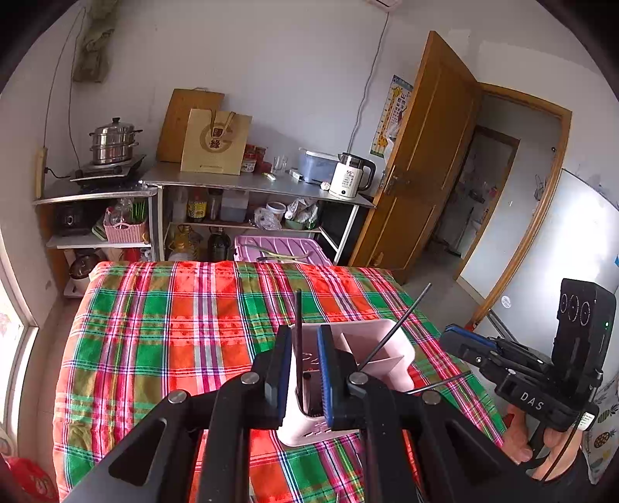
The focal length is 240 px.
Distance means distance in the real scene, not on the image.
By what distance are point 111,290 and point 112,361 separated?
0.534ft

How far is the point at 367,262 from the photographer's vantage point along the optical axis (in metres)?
1.61

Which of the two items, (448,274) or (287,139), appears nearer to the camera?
(287,139)

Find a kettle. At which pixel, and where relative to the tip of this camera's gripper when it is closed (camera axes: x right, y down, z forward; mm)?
(350, 180), offset (225, -498, 1015)

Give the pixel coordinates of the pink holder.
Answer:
[391, 348]

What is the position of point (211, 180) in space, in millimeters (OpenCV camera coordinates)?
(-426, -405, 953)

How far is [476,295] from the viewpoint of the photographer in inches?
92.04

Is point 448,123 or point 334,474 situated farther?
point 448,123

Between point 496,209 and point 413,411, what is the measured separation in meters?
3.04

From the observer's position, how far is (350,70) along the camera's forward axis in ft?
3.69

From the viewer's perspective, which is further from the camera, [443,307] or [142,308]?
[443,307]

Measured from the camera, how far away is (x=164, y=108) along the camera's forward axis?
917 mm

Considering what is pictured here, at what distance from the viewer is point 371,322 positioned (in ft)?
0.93

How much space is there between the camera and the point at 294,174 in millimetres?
1361

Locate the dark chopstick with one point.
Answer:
(298,321)

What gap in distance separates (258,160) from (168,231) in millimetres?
669

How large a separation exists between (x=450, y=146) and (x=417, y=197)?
489 mm

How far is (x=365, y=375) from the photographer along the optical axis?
3.13 inches

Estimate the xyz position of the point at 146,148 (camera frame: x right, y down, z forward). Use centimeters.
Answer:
(-92.8, -70.7, 100.3)

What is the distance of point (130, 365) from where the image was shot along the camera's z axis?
0.26 m

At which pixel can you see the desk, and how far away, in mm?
(174, 333), 333 mm
